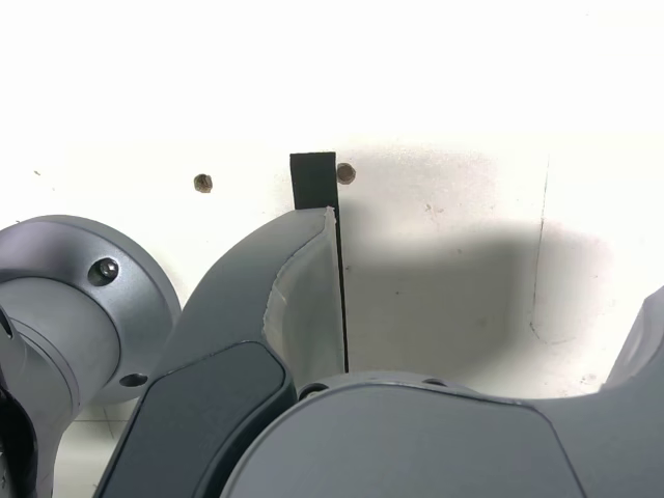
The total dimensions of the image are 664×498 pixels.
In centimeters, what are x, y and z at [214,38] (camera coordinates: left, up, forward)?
(4.6, 8.5, 16.1)

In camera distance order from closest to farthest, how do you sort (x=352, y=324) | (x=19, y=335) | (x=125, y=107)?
(x=19, y=335) → (x=125, y=107) → (x=352, y=324)

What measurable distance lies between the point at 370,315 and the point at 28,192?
173mm

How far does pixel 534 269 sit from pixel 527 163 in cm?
5.1

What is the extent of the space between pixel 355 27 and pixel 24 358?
0.174 meters

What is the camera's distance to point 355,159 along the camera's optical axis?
0.176 m

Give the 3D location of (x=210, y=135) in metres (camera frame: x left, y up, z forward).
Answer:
(0.051, 0.050, 0.175)

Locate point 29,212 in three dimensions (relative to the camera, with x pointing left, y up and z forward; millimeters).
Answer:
(143, 18, 191)

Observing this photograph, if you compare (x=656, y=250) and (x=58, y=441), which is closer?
(x=58, y=441)

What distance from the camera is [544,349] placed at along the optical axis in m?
0.207

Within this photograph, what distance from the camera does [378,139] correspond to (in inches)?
6.80

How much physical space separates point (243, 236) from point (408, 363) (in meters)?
0.108

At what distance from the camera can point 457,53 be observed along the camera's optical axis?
0.524 feet

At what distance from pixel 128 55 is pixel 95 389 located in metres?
0.145

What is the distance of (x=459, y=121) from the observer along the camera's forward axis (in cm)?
16.9

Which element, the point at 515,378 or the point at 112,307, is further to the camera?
the point at 515,378

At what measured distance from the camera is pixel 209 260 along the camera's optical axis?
0.196 m

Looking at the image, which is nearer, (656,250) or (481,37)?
(481,37)

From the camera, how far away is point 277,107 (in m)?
0.170

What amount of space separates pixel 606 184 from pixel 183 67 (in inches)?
7.38

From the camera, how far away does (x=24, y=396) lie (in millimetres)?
137

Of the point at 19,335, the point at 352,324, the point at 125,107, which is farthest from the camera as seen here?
the point at 352,324

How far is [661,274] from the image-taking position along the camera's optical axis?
0.190m
